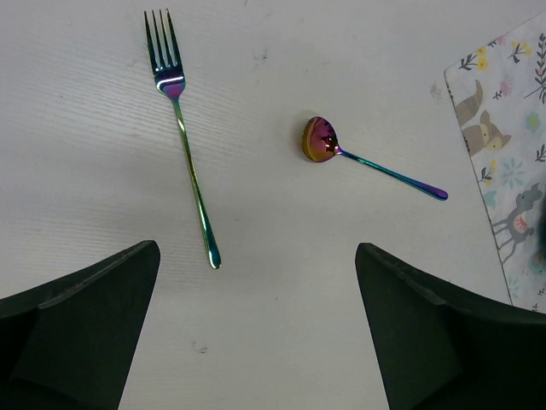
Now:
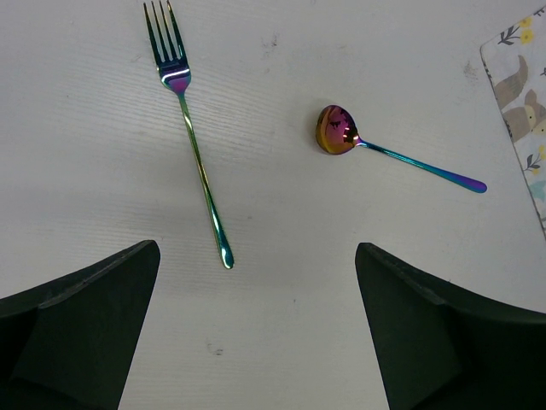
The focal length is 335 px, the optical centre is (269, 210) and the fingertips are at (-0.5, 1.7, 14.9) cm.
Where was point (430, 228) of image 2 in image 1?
[399, 231]
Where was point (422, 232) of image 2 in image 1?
[392, 235]
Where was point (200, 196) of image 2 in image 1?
[190, 199]
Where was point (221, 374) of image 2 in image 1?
[205, 372]
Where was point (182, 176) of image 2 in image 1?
[173, 178]
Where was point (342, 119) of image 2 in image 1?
[326, 130]
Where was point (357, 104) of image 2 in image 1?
[338, 117]
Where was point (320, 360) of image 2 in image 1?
[298, 356]
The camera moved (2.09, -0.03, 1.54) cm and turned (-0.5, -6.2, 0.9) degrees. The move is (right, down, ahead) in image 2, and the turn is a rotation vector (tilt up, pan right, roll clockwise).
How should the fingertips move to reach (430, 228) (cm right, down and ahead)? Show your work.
Match in image 1: (399, 231)
Lens distortion: small
Without the rotation = (399, 231) rotated by (0.5, 6.2, -0.9) degrees = (443, 227)
Shift in x = 443 - 430 = 13 px
Pixels from centre = 443 - 269 = 174 px
Depth = (focal length · move right - pixels from centre · move ahead) / shift = (335 · 2.09 - 174 · 1.54) / 13 = (700.15 - 267.96) / 13 = 432.19 / 13 = 33.2 cm
Right of the camera = (x - centre x) · depth / focal length = (430 - 269) · 33.2 / 335 = 16.0 cm
Down from the camera = (y - centre y) · depth / focal length = (228 - 210) · 33.2 / 335 = 1.8 cm
From the fingertips = (right, down, depth) - fingertips = (16.0, 1.8, 33.2) - (-0.5, 1.7, 14.9) = (16.5, 0.1, 18.3) cm
Between the fingers? no
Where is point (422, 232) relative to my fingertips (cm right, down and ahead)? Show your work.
Match in image 1: (392, 235)
Lens distortion: small
Without the rotation = (392, 235) rotated by (0.5, 6.2, -0.9) degrees = (435, 231)
Shift in x = 435 - 422 = 13 px
Pixels from centre = 435 - 269 = 166 px
Depth = (focal length · move right - pixels from centre · move ahead) / shift = (335 · 2.09 - 166 · 1.54) / 13 = (700.15 - 255.64) / 13 = 444.51 / 13 = 34.2 cm
Right of the camera ≈ 15.8 cm
Down from the camera ≈ 2.3 cm
From the fingertips = (right, down, depth) - fingertips = (15.8, 2.3, 34.2) - (-0.5, 1.7, 14.9) = (16.3, 0.6, 19.3) cm
Between the fingers? no
